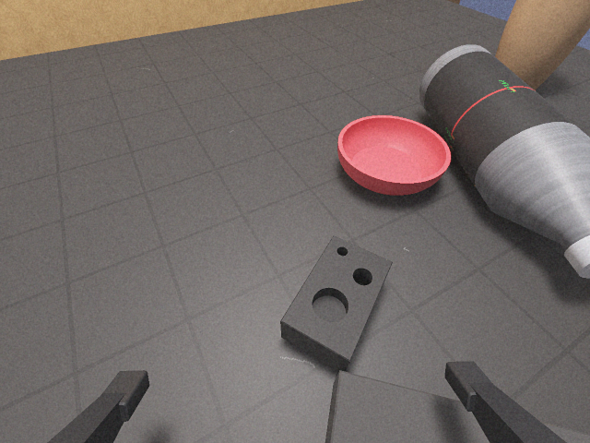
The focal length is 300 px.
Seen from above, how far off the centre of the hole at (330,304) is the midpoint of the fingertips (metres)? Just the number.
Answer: 0.043
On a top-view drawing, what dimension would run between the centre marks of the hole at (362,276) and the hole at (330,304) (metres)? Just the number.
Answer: 0.025
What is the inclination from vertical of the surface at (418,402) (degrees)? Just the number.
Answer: 90
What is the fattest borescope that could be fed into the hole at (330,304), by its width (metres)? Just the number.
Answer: 0.019
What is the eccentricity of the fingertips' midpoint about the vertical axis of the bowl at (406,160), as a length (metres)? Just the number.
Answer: 0.189
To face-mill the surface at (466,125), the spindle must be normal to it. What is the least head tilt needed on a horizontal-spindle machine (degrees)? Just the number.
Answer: 17
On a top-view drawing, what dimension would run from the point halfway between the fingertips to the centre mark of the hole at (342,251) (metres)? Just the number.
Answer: 0.077
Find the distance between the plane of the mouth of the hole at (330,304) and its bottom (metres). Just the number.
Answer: 0.010
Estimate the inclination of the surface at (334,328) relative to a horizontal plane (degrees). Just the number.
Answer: 0
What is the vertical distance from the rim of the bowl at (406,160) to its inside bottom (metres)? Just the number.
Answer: 0.023
